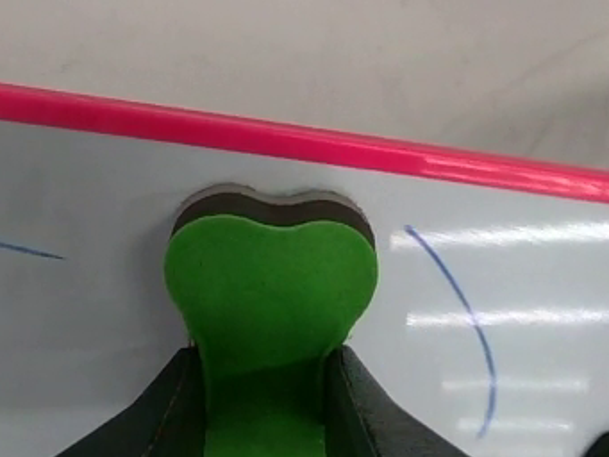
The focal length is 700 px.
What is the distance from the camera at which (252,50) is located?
33.4 cm

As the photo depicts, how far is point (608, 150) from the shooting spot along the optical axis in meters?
0.373

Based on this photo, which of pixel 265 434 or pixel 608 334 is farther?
pixel 608 334

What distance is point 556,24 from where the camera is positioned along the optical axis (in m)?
0.376

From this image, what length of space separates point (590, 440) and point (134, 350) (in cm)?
11.9

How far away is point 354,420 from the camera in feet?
0.331

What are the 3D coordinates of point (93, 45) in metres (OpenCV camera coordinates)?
(-0.095, -0.082, 0.316)

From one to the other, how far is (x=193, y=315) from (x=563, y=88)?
0.302 m

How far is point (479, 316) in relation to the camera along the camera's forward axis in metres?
0.158

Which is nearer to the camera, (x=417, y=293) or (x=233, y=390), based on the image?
(x=233, y=390)

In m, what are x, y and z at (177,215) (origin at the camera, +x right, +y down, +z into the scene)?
(-0.026, -0.003, 0.144)

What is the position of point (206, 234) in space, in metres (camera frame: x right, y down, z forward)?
(-0.017, 0.001, 0.123)

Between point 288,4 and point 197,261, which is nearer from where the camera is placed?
point 197,261

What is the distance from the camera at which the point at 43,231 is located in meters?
0.141

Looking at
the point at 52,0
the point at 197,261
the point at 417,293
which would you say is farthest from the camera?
the point at 52,0

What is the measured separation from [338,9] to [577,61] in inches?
5.12

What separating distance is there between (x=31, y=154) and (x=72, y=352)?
0.150 feet

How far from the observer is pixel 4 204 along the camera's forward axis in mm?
139

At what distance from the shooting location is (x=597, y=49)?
0.380m

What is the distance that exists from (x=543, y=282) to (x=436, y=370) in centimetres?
3.1

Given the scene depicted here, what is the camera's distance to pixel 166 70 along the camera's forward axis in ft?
1.058

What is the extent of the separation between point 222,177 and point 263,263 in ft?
0.078

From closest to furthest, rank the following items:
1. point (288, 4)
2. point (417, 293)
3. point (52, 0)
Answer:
point (417, 293)
point (52, 0)
point (288, 4)
